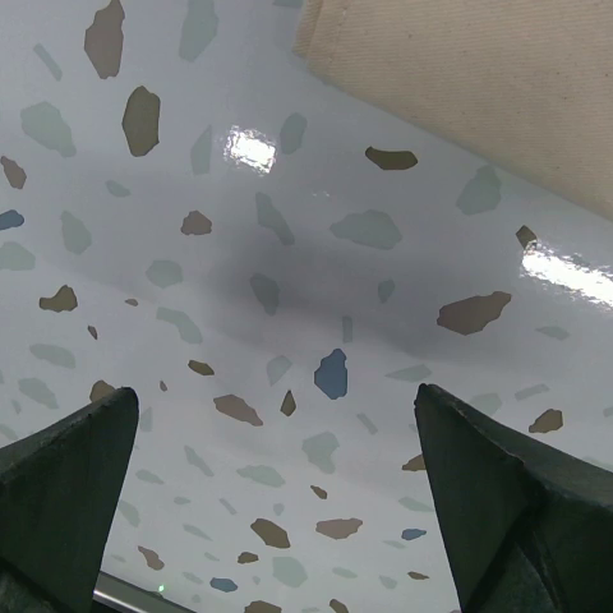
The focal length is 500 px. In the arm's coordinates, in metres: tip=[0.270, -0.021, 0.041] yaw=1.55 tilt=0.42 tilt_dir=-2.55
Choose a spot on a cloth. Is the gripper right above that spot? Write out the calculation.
Cloth: pixel (579, 95)
Spot straight below the gripper: (301, 342)
Offset right in the picture ≈ 0.068 m
Offset up in the picture ≈ 0.081 m
Picture right, in the arm's axes = (cos(yaw), sin(yaw)) = (cos(1.55), sin(1.55)) = (0.021, 1.000)
Picture up, in the arm's axes = (-sin(yaw), cos(yaw)) = (-1.000, 0.021)
Move = offset right × picture right + offset up × picture up = 0.068 × (0.021, 1.000) + 0.081 × (-1.000, 0.021) = (-0.080, 0.070) m
New position = tip + move = (0.270, -0.021) + (-0.080, 0.070) = (0.190, 0.049) m
Length of the move = √((-0.080)² + 0.070²) = 0.106 m
Lined up (within 0.02 m)? 0.106 ≥ 0.02, so no
